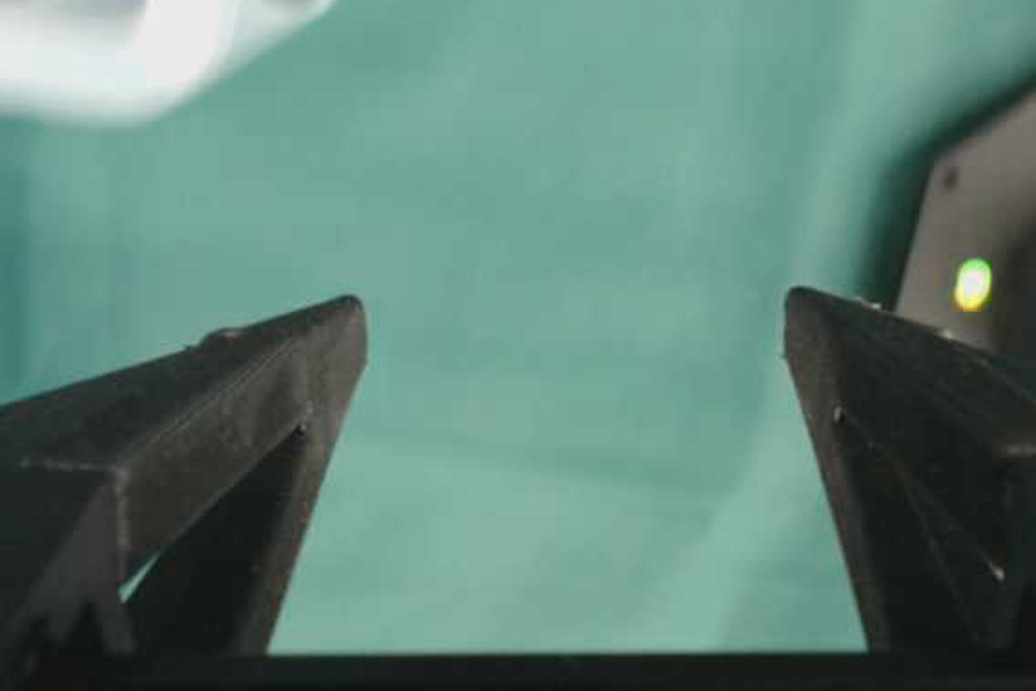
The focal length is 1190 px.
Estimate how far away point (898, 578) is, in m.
0.122
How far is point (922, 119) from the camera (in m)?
0.404
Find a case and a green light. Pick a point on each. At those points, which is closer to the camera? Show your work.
Case: at (165, 17), depth ≈ 23.7 cm
Green light: at (973, 285), depth ≈ 39.9 cm
Comparison: 23.7 < 39.9
Answer: case
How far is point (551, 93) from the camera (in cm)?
40.2
